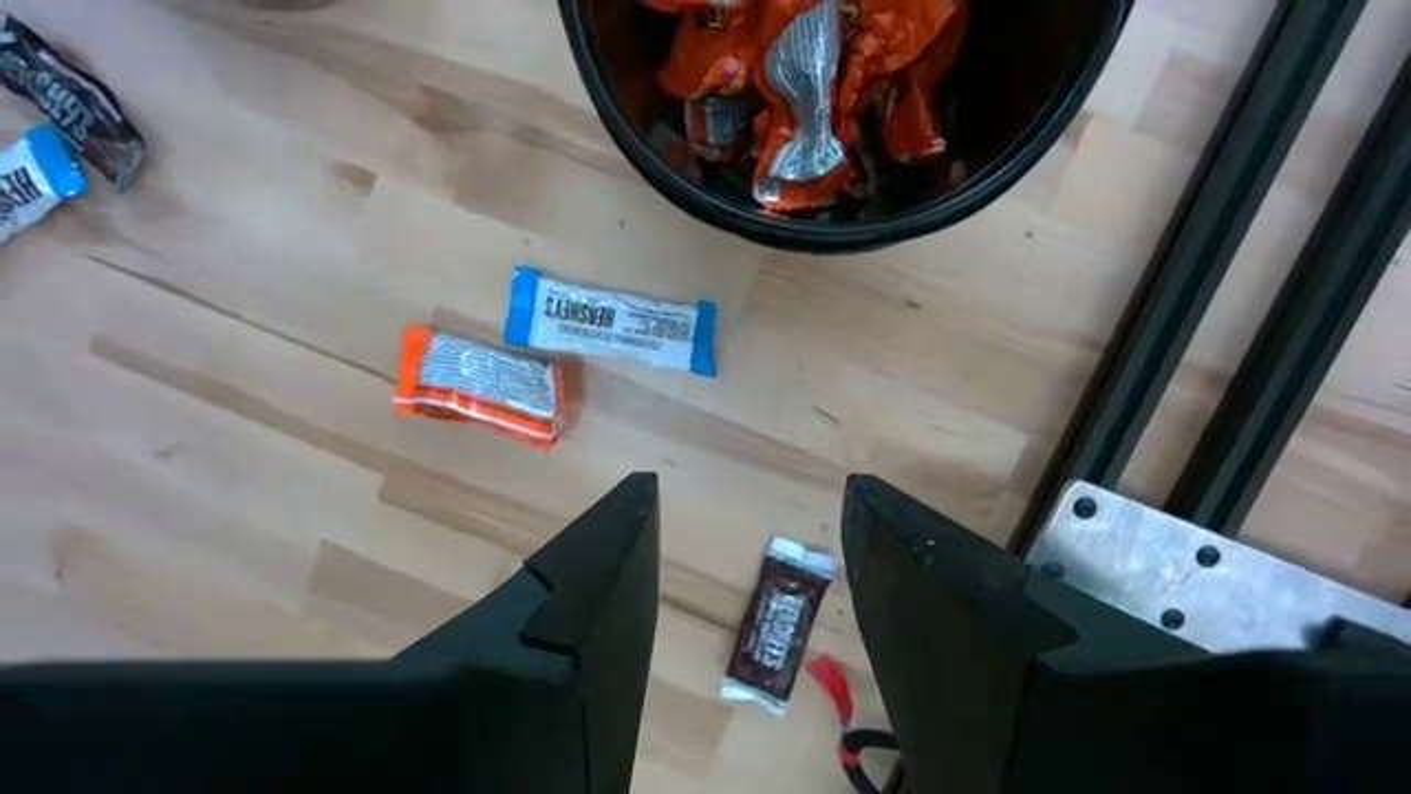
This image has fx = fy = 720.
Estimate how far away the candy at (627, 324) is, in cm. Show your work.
Real span ~ 8.9 cm
Endpoints: (510, 303), (714, 341)
Span in the image = sqrt((714 - 510)**2 + (341 - 303)**2) = 208 px
Depth = focal length * real span / span in the image = 720 * 8.9 / 208 = 30.8 cm
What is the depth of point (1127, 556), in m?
0.29
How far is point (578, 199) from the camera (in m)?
0.31
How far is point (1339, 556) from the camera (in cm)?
31.0
